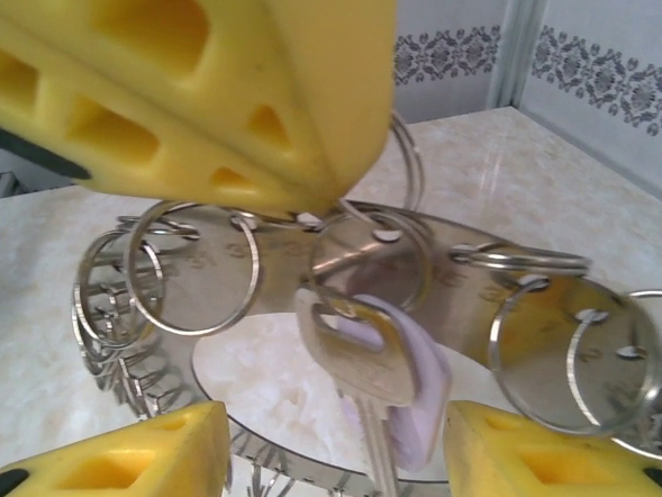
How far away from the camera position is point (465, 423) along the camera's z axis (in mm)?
78

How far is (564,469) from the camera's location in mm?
70

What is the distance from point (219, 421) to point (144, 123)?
0.199ft

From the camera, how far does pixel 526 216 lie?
465 millimetres

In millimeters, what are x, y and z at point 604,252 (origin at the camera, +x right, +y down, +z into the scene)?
(262, 4, 418)

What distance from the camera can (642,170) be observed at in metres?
0.534

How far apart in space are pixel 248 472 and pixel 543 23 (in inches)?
27.25

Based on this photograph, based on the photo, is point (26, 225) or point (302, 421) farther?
point (26, 225)

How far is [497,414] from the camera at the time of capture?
8.1cm

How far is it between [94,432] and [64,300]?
0.144m

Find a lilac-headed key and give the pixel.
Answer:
(363,370)

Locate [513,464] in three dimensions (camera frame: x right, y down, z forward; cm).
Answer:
(2.7, 3.2, 6.4)

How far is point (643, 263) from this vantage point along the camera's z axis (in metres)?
0.404

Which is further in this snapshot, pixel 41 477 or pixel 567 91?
pixel 567 91

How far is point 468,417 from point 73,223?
502 millimetres

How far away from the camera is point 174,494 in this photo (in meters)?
0.065

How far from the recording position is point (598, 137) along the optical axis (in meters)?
0.588

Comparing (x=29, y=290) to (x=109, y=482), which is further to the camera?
(x=29, y=290)
